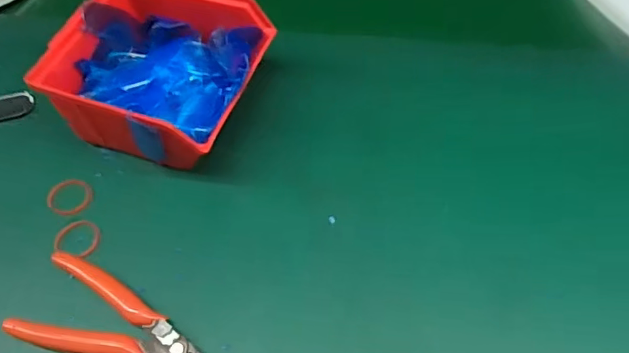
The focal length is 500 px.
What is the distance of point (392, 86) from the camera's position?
0.39m

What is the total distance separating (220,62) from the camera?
372mm

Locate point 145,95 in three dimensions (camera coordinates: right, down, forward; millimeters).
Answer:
(-125, -59, 371)

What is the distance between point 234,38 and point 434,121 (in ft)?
0.53

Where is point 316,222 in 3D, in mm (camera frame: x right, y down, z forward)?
(1, 31, 333)

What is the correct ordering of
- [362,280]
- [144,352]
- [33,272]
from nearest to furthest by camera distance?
1. [144,352]
2. [362,280]
3. [33,272]

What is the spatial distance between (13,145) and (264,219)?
0.25 m

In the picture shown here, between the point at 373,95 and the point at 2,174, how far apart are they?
1.016 feet

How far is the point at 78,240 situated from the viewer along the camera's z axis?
0.33 meters

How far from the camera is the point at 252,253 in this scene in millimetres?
322

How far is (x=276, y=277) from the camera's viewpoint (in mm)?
313

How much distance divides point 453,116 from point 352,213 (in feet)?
0.36

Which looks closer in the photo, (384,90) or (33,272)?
(33,272)

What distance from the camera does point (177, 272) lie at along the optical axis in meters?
0.31

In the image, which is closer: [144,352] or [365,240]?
[144,352]

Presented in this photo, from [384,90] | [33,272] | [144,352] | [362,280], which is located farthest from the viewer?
[384,90]

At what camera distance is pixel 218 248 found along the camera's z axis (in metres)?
0.32

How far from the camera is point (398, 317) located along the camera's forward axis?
0.973 feet

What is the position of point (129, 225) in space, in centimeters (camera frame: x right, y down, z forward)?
(-12.8, 3.4, 33.9)

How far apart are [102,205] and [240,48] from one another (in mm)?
154

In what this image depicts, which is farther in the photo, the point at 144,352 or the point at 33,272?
the point at 33,272

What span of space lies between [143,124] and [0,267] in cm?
15.4

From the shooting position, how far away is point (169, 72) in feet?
1.25
